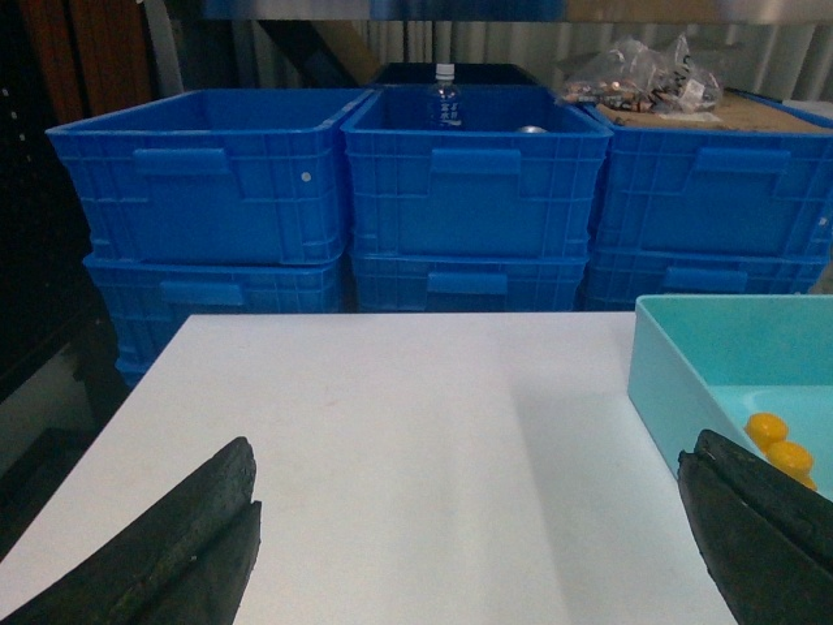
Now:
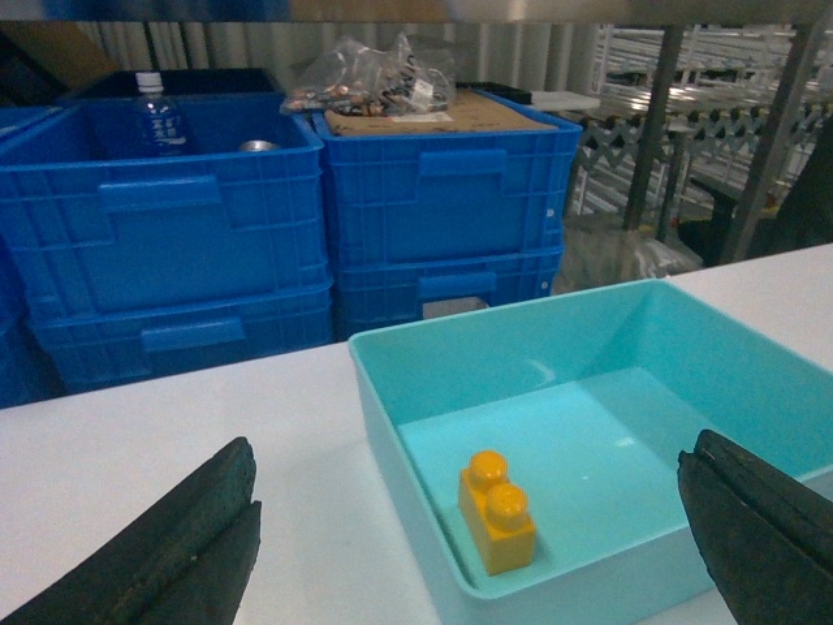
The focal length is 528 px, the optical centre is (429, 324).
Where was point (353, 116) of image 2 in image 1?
[622, 111]
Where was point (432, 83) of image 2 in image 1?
[703, 84]
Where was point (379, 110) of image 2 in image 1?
[647, 106]
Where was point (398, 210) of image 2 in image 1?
[664, 200]
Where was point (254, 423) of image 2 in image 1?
[520, 363]
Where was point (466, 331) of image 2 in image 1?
[742, 312]
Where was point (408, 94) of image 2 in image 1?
[677, 93]
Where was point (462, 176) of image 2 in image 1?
[736, 174]
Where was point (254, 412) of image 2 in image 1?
[521, 352]
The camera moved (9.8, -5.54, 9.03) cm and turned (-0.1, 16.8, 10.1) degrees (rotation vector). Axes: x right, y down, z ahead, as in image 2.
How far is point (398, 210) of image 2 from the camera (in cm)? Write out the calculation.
In image 1: (664, 200)
Lens distortion: small
Corrected for the turn = (664, 200) rotated by (0.1, -16.8, -10.1) degrees = (474, 185)
Parallax in x = 474 − 398 = 76 px
Pixels from centre = 474 − 429 = 45 px
Depth = (focal length × move right − pixels from centre × move ahead) / parallax = (528 × 9.8 − 45 × 9.03) / 76 = (5174.4 − 406.35) / 76 = 4768.05 / 76 = 62.7 cm
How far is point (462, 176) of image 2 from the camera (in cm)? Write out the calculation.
In image 1: (736, 174)
Lens distortion: small
Corrected for the turn = (736, 174) rotated by (0.1, -16.8, -10.1) degrees = (529, 155)
Parallax in x = 529 − 462 = 67 px
Pixels from centre = 529 − 429 = 100 px
Depth = (focal length × move right − pixels from centre × move ahead) / parallax = (528 × 9.8 − 100 × 9.03) / 67 = (5174.4 − 903) / 67 = 4271.4 / 67 = 63.8 cm
